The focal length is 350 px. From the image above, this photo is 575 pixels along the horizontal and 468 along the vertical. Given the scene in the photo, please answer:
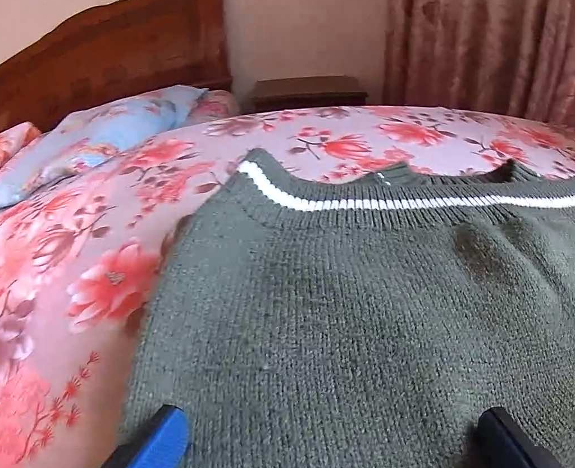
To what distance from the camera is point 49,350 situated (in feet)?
0.565

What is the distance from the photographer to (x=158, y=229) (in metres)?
0.255

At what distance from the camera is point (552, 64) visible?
0.451 m

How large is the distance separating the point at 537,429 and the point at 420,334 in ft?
0.200

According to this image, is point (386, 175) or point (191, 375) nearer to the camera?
point (191, 375)

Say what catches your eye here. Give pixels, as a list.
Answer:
- flowered bed (26,320)

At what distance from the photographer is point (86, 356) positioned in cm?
16.7

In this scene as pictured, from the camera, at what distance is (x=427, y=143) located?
0.345 m

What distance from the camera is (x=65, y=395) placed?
14.7 cm

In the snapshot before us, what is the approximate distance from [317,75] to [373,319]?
5.655 ft

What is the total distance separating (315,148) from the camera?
1.118ft

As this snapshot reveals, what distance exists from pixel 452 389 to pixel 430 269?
6.6cm

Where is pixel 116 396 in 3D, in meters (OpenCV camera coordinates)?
(-0.090, 0.076, 0.146)

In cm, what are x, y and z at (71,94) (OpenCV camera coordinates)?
(-110.2, -76.5, 140.3)

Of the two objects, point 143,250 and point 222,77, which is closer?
point 143,250

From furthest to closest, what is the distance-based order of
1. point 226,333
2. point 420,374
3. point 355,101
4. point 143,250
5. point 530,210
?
point 355,101 > point 143,250 > point 530,210 > point 226,333 > point 420,374

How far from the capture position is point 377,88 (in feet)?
5.453

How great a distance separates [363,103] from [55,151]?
3.786 feet
